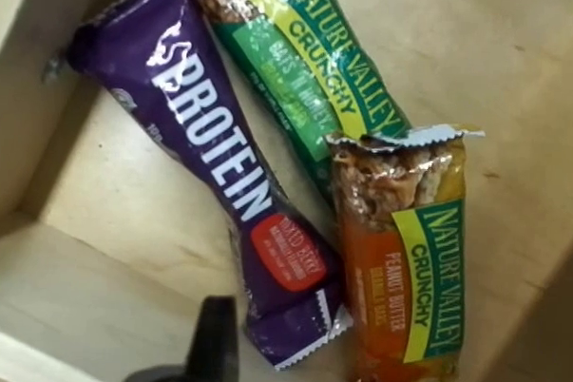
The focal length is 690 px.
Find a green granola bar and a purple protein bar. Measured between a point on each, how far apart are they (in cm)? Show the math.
Green granola bar: at (313, 60), depth ~ 23.4 cm
Purple protein bar: at (203, 117), depth ~ 23.0 cm
Gap across the image ~ 4.1 cm
Depth gap = 23.4 - 23.0 = 0.4 cm
Distance = sqrt(gap across the image**2 + depth gap**2) = sqrt(4.1**2 + 0.4**2) = 4.1 cm
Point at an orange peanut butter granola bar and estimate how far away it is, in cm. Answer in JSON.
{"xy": [397, 286], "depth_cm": 24.3}
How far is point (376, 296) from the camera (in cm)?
24.5
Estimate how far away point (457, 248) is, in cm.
24.0
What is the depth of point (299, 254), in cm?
25.1
